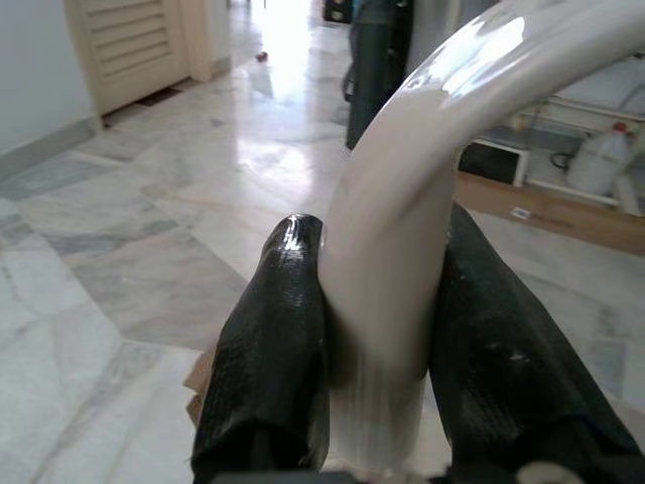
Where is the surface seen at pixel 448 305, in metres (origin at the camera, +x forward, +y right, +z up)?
(0.063, 0.019, -0.011)

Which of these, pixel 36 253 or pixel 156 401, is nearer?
pixel 156 401

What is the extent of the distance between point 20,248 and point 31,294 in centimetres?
18.9

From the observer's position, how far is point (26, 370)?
0.804 meters

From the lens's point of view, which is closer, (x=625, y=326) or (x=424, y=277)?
(x=424, y=277)

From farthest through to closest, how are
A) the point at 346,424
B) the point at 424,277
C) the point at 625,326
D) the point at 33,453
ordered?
the point at 625,326 > the point at 33,453 > the point at 346,424 > the point at 424,277

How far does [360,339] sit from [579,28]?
0.197 ft

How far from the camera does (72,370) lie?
80.9 cm

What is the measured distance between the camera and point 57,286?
0.952 meters

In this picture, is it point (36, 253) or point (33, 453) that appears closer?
point (33, 453)

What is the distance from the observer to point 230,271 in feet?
3.373

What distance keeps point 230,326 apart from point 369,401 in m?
0.032

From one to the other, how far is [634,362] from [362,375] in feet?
3.691

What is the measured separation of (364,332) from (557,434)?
0.121 ft

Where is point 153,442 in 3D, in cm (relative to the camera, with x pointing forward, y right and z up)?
(72.5, -30.6, -36.9)

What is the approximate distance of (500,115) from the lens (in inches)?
2.52

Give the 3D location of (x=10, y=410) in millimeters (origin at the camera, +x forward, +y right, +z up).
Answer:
(751, -582, -324)

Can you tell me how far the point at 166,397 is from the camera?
78.3 cm

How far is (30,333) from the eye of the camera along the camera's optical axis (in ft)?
2.821

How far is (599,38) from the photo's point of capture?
64 millimetres

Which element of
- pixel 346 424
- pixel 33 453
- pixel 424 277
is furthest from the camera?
pixel 33 453

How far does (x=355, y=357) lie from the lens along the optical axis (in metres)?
0.068
